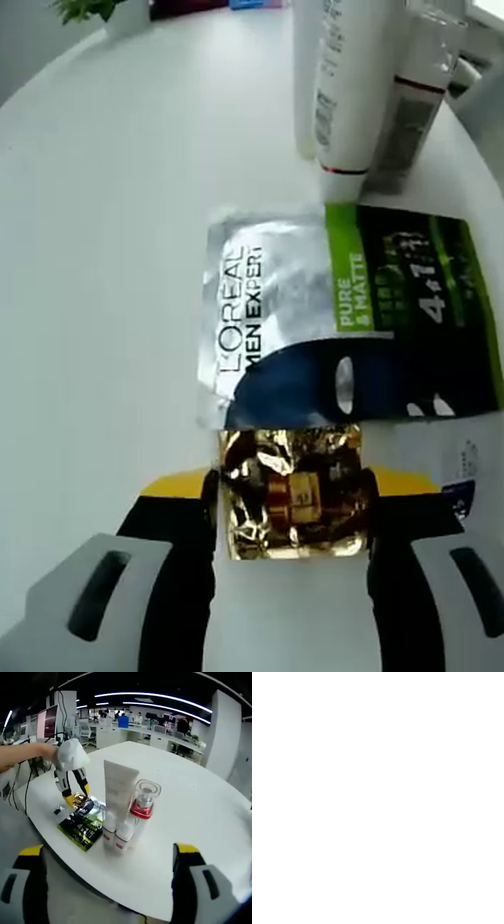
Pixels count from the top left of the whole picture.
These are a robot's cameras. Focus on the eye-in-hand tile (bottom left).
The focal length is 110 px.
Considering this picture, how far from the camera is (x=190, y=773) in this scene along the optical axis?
2.207 ft

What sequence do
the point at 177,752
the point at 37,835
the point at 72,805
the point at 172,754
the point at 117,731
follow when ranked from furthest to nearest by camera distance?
the point at 177,752 → the point at 117,731 → the point at 172,754 → the point at 72,805 → the point at 37,835

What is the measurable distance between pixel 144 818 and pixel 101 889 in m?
0.169

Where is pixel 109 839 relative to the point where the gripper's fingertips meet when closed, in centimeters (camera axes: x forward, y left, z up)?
(7.8, 2.2, -2.7)

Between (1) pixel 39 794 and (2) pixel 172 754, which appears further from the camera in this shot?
(2) pixel 172 754

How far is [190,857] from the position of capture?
0.241ft

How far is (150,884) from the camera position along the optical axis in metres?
0.182

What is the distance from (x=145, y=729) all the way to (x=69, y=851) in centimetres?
368.0

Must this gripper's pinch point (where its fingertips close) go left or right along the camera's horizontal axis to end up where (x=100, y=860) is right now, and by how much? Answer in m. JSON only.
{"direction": "left", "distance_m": 0.045}

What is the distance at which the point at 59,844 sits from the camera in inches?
8.60

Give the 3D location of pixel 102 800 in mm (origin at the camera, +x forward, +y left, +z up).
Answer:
(361, 77, -8)

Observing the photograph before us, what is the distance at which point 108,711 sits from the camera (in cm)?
382.7

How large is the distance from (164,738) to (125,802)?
2.347 meters

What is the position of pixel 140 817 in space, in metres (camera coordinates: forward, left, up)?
(0.176, -0.024, -0.032)

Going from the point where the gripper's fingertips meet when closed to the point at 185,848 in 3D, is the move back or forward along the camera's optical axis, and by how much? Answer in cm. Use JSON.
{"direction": "back", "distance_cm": 3.9}

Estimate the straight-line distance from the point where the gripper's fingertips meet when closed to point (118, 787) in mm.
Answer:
84

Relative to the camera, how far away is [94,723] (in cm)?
273.6

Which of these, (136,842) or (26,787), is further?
(26,787)

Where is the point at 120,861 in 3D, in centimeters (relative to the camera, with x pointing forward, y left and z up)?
(21.9, 0.8, -14.3)

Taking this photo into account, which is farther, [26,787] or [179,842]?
[26,787]

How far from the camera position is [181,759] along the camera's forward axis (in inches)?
34.42

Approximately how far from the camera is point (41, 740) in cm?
51.5

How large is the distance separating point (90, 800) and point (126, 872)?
24.9 centimetres

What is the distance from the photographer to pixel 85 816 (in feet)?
0.971

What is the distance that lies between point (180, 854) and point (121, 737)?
288.6 centimetres

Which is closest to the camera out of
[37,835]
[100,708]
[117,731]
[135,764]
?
[37,835]

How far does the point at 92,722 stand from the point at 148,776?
3.470m
